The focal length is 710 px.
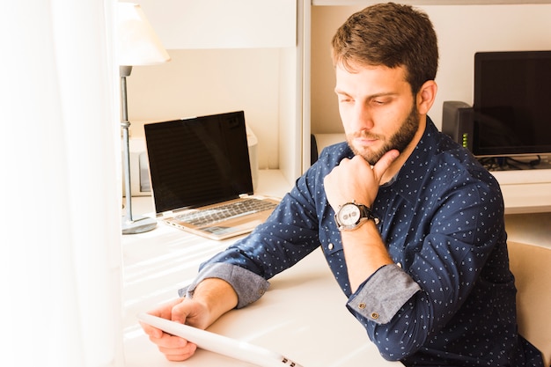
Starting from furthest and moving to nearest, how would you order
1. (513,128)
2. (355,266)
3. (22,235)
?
1. (513,128)
2. (355,266)
3. (22,235)

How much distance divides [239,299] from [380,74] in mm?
544

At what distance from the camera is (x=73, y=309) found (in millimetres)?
785

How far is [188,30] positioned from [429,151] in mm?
1137

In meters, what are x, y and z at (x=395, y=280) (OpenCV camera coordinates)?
(0.22, 0.17, 1.29)

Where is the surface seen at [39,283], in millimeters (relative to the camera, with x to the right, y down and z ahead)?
(-246, 105, 745)

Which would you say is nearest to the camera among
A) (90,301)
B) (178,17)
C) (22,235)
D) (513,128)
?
(22,235)

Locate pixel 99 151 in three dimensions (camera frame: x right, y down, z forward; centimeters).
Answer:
(-21, -4, 85)

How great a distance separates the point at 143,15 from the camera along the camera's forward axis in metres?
2.02

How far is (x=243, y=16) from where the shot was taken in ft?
7.78

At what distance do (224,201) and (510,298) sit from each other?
1066mm

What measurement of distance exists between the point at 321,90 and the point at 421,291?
1.76 metres

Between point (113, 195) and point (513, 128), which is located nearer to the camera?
point (113, 195)

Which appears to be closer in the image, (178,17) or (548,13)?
(178,17)

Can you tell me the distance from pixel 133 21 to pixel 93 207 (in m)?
1.23

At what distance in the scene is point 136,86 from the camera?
2.73 metres

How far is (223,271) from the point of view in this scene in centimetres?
153

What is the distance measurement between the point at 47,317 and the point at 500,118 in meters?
2.38

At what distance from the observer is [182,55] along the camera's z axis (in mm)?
2754

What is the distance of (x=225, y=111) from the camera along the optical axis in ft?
9.32

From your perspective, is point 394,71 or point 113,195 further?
point 394,71

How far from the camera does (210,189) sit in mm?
2262

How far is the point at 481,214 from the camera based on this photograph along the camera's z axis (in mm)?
1348
